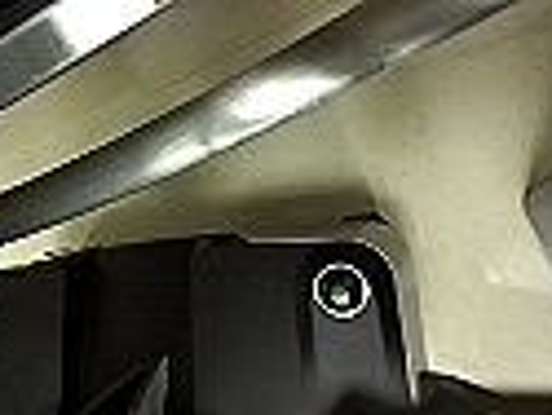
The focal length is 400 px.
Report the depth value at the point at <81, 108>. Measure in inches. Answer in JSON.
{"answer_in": 34.5}
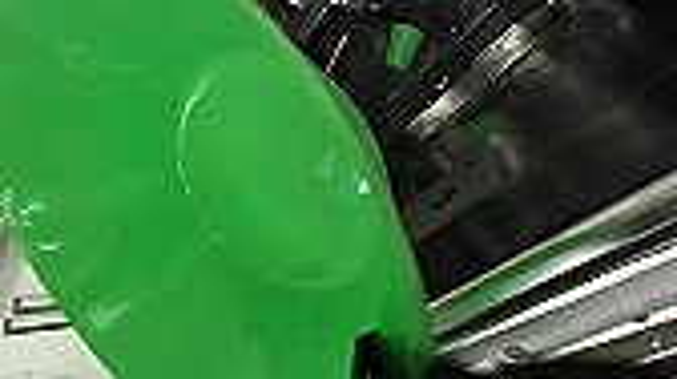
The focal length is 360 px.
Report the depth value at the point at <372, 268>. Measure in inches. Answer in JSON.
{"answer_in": 5.5}
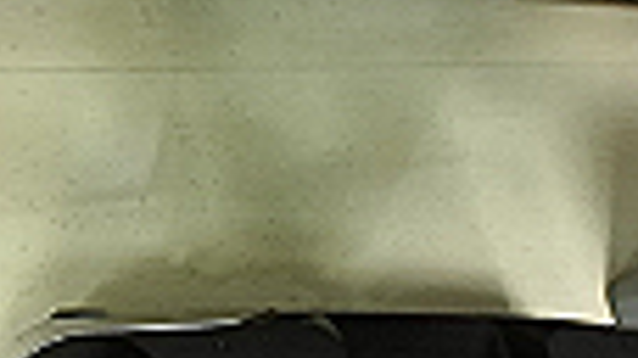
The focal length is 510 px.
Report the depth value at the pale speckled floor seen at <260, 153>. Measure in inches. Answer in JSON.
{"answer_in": 29.1}
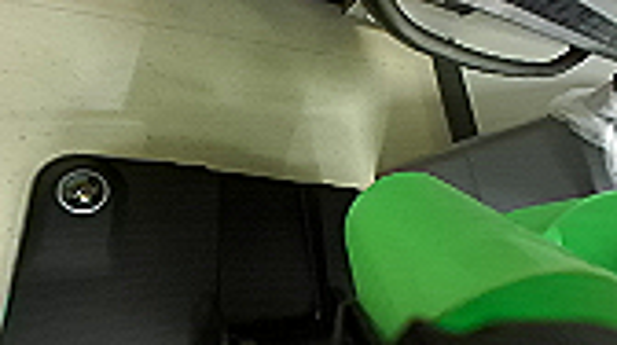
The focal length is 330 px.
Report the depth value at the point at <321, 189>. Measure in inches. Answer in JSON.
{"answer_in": 24.6}
